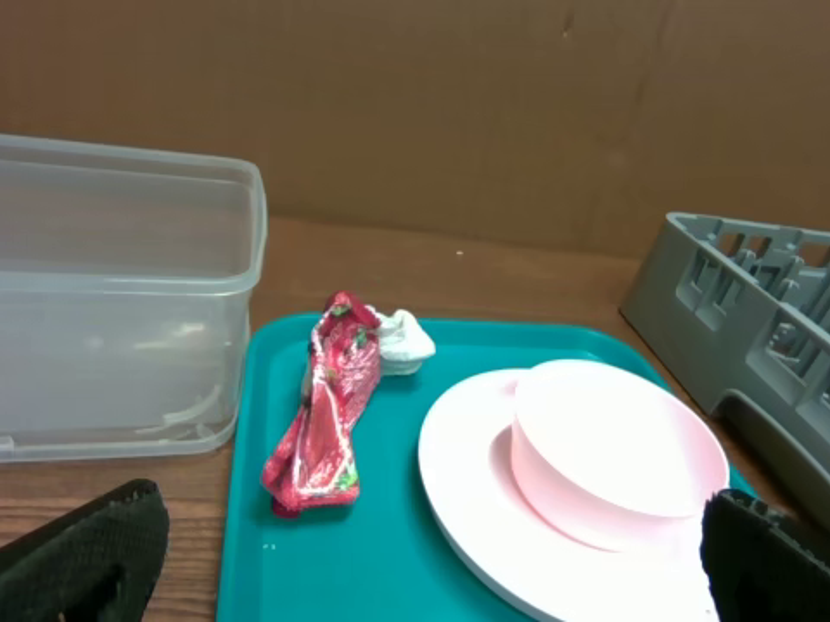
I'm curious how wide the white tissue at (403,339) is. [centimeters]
3.4 cm
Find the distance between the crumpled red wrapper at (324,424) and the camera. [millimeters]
301 mm
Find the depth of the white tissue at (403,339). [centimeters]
37.0 cm
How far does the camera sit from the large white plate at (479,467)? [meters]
0.321 m
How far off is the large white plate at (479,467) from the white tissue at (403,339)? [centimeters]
9.8 cm
